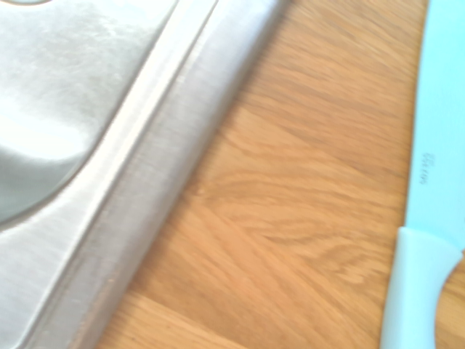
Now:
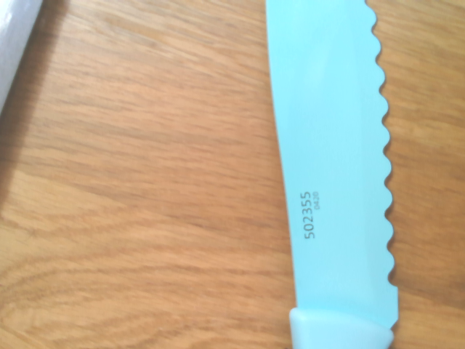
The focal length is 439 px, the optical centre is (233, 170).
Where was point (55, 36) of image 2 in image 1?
[286, 18]
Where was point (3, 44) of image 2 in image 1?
[260, 19]
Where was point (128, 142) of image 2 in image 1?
[320, 103]
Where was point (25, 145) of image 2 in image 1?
[252, 92]
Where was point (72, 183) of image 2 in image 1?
[277, 124]
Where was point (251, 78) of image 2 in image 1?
[412, 73]
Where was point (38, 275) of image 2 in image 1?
[244, 182]
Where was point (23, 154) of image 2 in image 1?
[249, 98]
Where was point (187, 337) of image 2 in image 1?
[333, 240]
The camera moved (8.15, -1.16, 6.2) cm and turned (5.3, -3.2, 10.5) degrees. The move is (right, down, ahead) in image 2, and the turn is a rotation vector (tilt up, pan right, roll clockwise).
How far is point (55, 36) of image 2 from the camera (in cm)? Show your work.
In image 1: (286, 18)
Lens distortion: small
Without the rotation = (286, 18) rotated by (-5.3, 3.2, -10.5) degrees = (285, 52)
Parallax in x = 285 - 55 = 230 px
Pixels from centre = 285 - 233 = 52 px
Depth = (focal length * move right - pixels from centre * move ahead) / parallax = (439 * 8.15 - 52 * 6.2) / 230 = (3577.85 - 322.4) / 230 = 3255.45 / 230 = 14.2 cm
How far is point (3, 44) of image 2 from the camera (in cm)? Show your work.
In image 1: (260, 19)
Lens distortion: small
Without the rotation = (260, 19) rotated by (-5.3, 3.2, -10.5) degrees = (260, 58)
Parallax in x = 260 - 3 = 257 px
Pixels from centre = 260 - 233 = 27 px
Depth = (focal length * move right - pixels from centre * move ahead) / parallax = (439 * 8.15 - 27 * 6.2) / 257 = (3577.85 - 167.4) / 257 = 3410.45 / 257 = 13.3 cm
